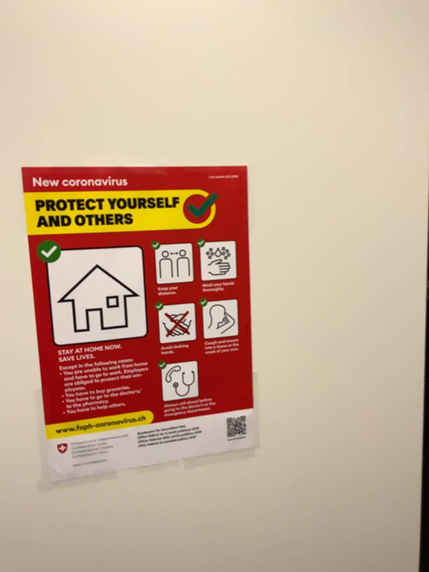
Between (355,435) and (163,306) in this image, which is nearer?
(163,306)

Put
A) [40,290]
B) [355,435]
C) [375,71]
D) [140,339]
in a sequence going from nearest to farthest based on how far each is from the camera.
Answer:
[40,290] → [140,339] → [375,71] → [355,435]

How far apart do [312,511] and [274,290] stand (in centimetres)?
37

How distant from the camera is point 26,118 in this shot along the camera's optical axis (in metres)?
0.58

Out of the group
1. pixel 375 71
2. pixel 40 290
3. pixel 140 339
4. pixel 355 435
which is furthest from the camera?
pixel 355 435

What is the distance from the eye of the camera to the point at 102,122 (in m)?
0.61

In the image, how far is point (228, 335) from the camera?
685 mm

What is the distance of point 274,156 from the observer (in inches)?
26.5

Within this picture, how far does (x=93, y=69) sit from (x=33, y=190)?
17 centimetres

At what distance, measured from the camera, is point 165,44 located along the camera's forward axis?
2.01 ft

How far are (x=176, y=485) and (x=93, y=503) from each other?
119 mm

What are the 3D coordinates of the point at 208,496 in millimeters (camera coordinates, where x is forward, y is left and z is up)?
(711, 9, -326)

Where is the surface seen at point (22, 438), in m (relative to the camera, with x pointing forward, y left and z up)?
(0.63, 0.26, -0.21)

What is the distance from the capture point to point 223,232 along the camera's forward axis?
667 mm

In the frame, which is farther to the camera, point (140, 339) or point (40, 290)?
point (140, 339)

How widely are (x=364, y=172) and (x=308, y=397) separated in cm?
36

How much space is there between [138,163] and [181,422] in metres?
0.37

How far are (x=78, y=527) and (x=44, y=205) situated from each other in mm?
451

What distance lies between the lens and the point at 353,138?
0.70m

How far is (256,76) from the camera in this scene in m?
0.65

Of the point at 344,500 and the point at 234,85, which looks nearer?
the point at 234,85

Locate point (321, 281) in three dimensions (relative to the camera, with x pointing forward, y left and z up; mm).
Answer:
(719, -165, -3)

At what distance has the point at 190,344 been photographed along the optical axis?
0.68m
